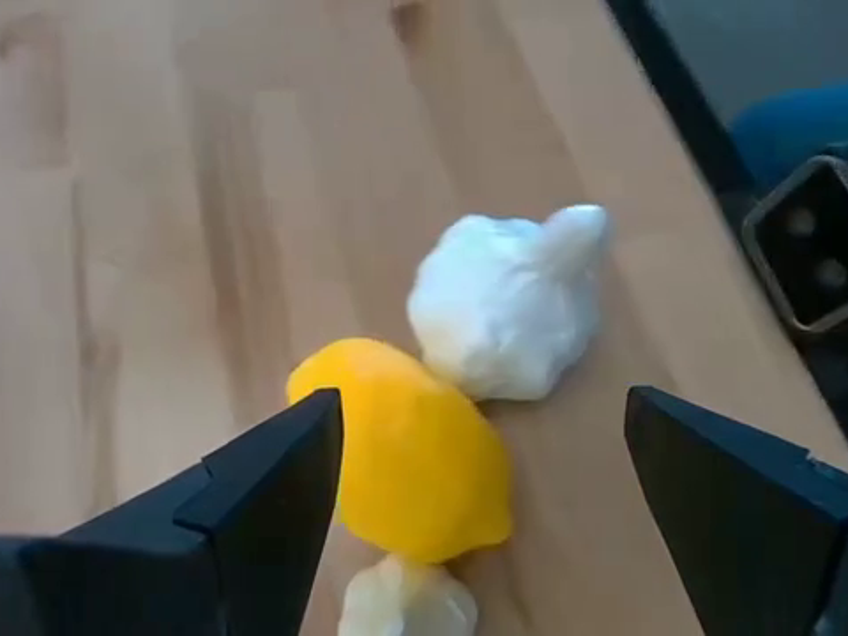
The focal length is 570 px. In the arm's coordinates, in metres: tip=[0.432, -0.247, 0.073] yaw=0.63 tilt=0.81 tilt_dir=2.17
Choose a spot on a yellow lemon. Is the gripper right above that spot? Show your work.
Yellow lemon: at (428, 474)
Spot straight below the gripper: (471, 458)
Gap right in the picture ≈ -0.010 m
Gap up in the picture ≈ -0.004 m
Picture right, in the arm's axes = (cos(yaw), sin(yaw)) = (cos(0.63), sin(0.63)) = (0.808, 0.589)
Picture up, in the arm's axes = (-sin(yaw), cos(yaw)) = (-0.589, 0.808)
Move = gap right * picture right + gap up * picture up = -0.010 * (0.808, 0.589) + (-0.004) * (-0.589, 0.808) = (-0.006, -0.009) m
New position = tip + move = (0.432, -0.247) + (-0.006, -0.009) = (0.426, -0.256) m
Distance to move = sqrt((-0.006)^2 + (-0.009)^2) = 0.011 m
Lined up (within 0.02 m)? 0.011 < 0.02, so yes
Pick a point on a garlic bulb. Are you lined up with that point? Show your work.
Garlic bulb: at (502, 306)
Spot straight below the gripper: (471, 458)
Gap right in the picture ≈ 0.009 m
Gap up in the picture ≈ 0.039 m
Picture right, in the arm's axes = (cos(yaw), sin(yaw)) = (cos(0.63), sin(0.63)) = (0.808, 0.589)
Picture up, in the arm's axes = (-sin(yaw), cos(yaw)) = (-0.589, 0.808)
Move = gap right * picture right + gap up * picture up = 0.009 * (0.808, 0.589) + 0.039 * (-0.589, 0.808) = (-0.016, 0.037) m
New position = tip + move = (0.432, -0.247) + (-0.016, 0.037) = (0.416, -0.210) m
Distance to move = sqrt((-0.016)^2 + 0.037^2) = 0.040 m
Lined up (within 0.02 m)? 0.040 >= 0.02, so no
